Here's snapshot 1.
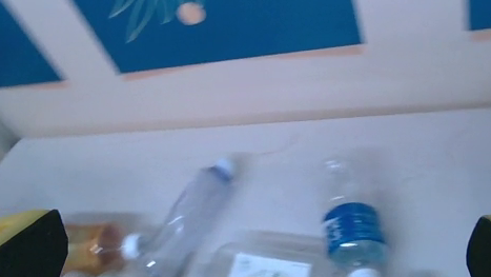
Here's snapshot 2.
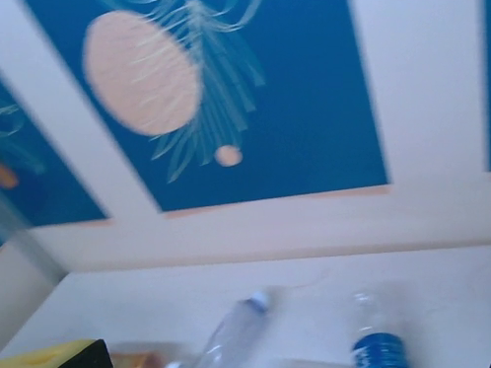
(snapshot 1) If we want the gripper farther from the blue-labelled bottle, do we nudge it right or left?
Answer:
left
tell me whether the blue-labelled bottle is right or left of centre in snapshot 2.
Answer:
right
